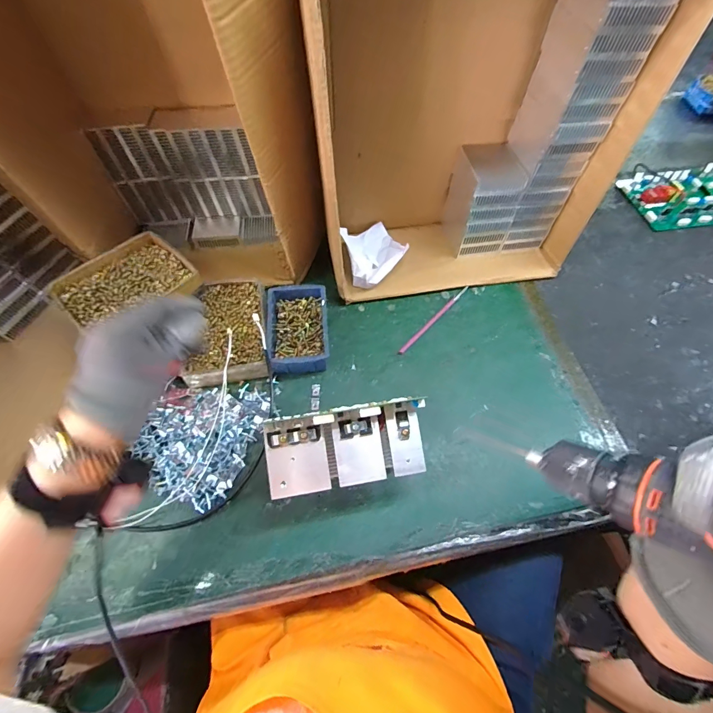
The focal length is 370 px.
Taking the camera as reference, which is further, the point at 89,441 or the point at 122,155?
the point at 122,155

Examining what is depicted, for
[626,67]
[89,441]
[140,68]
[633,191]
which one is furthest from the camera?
[633,191]

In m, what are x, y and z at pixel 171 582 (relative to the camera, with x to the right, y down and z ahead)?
(-0.229, 0.281, 0.454)

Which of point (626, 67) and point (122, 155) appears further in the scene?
point (122, 155)

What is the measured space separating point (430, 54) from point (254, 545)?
70.2 centimetres

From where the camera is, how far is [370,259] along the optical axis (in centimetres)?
68.7

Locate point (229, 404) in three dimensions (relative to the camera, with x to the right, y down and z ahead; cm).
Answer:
(-19.0, 7.3, 55.1)

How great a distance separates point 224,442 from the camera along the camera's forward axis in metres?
0.53

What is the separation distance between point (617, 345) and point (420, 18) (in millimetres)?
571

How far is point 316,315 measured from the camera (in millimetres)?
622

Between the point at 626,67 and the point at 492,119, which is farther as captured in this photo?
the point at 492,119

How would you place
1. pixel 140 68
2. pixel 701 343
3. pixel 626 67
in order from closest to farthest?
pixel 626 67, pixel 140 68, pixel 701 343

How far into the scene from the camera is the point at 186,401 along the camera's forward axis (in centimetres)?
56.7

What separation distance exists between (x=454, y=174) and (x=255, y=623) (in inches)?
31.63

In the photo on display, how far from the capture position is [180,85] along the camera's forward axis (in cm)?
59.0

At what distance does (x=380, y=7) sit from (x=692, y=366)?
0.71 metres

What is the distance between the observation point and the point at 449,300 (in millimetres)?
662

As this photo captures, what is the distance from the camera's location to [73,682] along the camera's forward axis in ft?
1.61

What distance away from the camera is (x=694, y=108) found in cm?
99.0

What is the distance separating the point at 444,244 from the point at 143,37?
1.824 ft

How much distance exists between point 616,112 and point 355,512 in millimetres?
656

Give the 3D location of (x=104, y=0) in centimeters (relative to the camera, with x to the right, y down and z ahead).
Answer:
(-32.4, -45.7, 48.5)

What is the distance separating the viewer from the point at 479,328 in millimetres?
633
